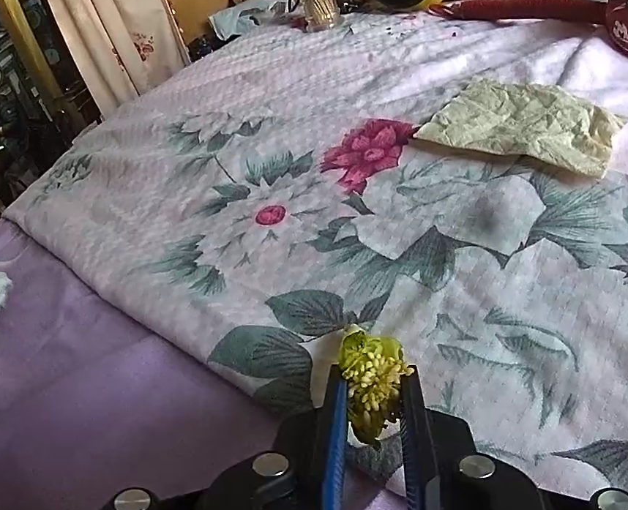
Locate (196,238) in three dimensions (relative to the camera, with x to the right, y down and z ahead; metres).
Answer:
(-0.070, -0.010, 0.262)

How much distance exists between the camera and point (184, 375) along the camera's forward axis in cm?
19.3

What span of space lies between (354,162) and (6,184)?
406.9 centimetres

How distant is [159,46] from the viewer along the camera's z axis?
175.7cm

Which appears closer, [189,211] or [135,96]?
[189,211]

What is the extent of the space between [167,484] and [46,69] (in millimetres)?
4020

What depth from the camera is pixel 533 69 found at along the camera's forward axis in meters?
0.276

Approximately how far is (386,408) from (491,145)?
17.0 centimetres

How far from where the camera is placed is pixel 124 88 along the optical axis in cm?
172.2

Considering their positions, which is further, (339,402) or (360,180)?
(360,180)

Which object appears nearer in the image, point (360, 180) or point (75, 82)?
point (360, 180)

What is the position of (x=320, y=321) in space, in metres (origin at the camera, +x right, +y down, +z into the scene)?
(0.002, 0.028, 0.188)

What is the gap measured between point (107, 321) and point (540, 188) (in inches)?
9.62

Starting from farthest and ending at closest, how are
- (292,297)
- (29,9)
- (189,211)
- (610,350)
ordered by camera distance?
(29,9) → (189,211) → (292,297) → (610,350)

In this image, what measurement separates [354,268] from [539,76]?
0.201 meters

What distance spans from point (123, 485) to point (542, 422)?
16.4cm

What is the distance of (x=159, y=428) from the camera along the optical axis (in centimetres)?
17.6

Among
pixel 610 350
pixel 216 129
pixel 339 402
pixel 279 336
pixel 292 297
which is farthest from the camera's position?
pixel 216 129

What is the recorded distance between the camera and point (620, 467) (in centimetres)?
10.3

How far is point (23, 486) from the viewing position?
0.548 ft

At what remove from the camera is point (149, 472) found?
161mm

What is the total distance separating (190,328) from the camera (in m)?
0.201

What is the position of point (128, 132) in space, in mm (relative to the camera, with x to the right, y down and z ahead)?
(-190, -122, 417)
